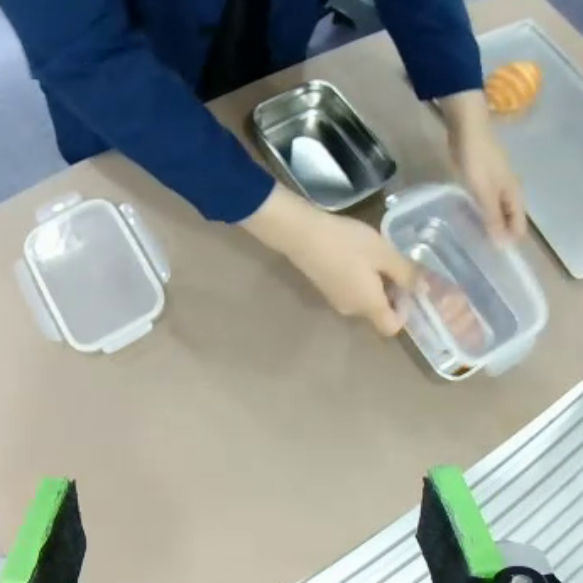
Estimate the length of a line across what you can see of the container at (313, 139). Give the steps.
Actual size ≈ 18.2 cm
Edge pixels: (277, 95), (365, 198)
Size in the image = √((365 − 277)² + (198 − 95)²) = 135 px
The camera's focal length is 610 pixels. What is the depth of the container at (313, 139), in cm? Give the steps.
Distance from the camera = focal length × actual size ÷ size in the image = 610 × 18.2 ÷ 135 = 82.2 cm
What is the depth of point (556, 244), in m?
0.778
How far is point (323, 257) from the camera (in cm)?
60.1
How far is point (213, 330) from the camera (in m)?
0.722
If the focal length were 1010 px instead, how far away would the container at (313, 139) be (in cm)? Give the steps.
Distance from the camera = focal length × actual size ÷ size in the image = 1010 × 18.2 ÷ 135 = 136.2 cm
